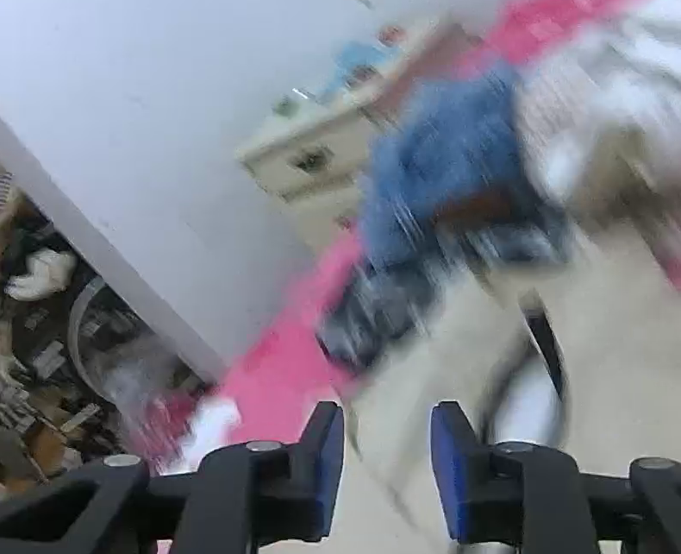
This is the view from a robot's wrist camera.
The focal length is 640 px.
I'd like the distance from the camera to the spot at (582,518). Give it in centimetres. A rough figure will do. around 7 cm
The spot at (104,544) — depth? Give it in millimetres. around 69 mm
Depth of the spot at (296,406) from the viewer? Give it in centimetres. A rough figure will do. around 63 cm
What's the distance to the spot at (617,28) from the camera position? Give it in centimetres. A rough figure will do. around 41 cm
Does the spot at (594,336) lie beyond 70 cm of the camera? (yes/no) no
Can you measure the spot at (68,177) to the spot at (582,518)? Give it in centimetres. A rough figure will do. around 165 cm
